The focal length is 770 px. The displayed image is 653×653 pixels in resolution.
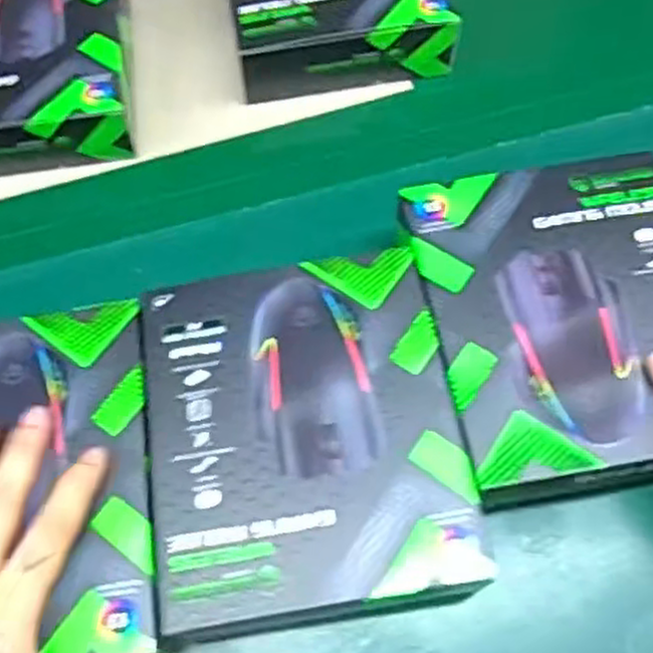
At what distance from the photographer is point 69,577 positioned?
1.196ft

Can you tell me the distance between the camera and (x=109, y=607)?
0.36 metres

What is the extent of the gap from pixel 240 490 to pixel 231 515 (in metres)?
0.01

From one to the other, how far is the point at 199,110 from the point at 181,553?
0.33 m

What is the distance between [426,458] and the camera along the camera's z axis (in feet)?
1.29

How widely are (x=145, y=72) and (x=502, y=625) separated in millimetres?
452

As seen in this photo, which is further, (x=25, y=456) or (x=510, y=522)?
(x=510, y=522)

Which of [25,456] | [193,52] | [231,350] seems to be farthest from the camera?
[193,52]

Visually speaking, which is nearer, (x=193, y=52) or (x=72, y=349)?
(x=72, y=349)

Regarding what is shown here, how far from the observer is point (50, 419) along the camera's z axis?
0.40 meters

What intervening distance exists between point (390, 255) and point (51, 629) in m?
0.26

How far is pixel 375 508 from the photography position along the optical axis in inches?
15.06

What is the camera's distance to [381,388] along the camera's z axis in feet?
1.34

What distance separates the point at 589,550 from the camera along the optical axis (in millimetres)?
424

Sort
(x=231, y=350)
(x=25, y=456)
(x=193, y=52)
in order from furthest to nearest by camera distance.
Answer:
(x=193, y=52)
(x=231, y=350)
(x=25, y=456)

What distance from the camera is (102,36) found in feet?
1.74

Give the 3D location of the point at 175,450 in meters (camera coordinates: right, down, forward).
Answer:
(-0.077, 0.063, 0.394)

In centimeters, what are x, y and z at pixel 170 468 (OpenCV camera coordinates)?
(-7.9, 7.1, 39.0)

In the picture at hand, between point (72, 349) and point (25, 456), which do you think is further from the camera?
point (72, 349)

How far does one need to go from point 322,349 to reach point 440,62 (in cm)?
26.2

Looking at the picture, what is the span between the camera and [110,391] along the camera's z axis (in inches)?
16.14

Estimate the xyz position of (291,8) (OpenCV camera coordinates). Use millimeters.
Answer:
(-24, -224, 530)

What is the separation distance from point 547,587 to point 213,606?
17.6 centimetres
